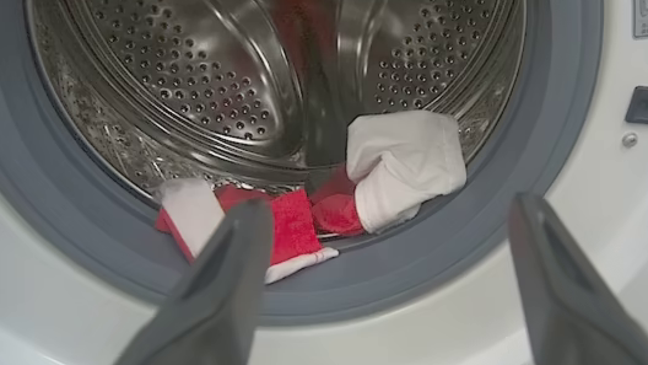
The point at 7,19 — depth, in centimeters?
32.3
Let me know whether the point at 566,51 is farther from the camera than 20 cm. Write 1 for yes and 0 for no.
1
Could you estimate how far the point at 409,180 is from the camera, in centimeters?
42.2
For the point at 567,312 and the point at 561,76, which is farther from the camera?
point at 561,76
